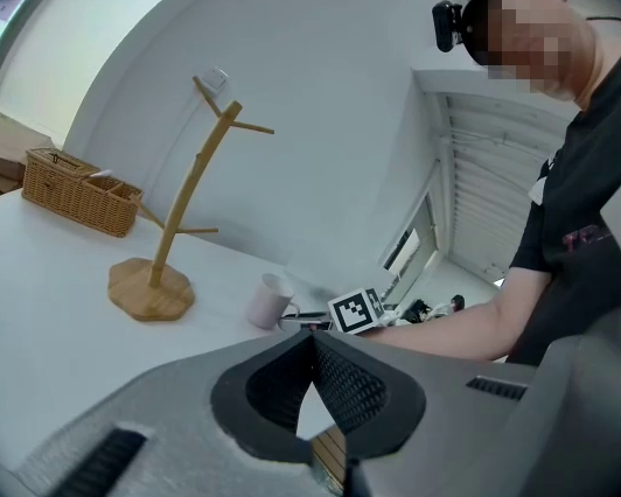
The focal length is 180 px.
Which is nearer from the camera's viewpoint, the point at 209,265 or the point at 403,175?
the point at 209,265

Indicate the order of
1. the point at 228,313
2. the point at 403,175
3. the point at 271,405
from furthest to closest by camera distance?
the point at 403,175, the point at 228,313, the point at 271,405

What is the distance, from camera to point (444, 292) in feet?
11.68

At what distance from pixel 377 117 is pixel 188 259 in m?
1.22

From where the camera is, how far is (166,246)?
0.24 metres

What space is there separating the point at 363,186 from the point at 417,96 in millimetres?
936

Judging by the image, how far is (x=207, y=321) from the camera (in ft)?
0.91

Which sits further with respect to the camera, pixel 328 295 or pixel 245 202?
pixel 245 202

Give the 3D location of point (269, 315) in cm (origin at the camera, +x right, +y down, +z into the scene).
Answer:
(-8.4, 13.7, 34.1)

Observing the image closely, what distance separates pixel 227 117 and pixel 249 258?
1.679 feet

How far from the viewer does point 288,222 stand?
91.3 centimetres

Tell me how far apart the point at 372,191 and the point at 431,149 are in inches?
41.91

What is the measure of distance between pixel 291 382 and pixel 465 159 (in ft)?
8.61

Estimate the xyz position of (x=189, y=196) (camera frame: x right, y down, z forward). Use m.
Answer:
(-0.183, -0.078, 0.230)

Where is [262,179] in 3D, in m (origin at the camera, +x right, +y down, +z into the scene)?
(-0.213, -0.304, 0.727)

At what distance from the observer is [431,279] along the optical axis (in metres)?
3.79

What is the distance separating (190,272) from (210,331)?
0.17m

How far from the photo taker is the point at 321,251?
0.67m

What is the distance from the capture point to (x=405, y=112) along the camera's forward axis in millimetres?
1013

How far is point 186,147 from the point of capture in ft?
1.64

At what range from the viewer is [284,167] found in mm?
758

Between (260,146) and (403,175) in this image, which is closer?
(260,146)

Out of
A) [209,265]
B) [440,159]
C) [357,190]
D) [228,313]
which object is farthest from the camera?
[440,159]
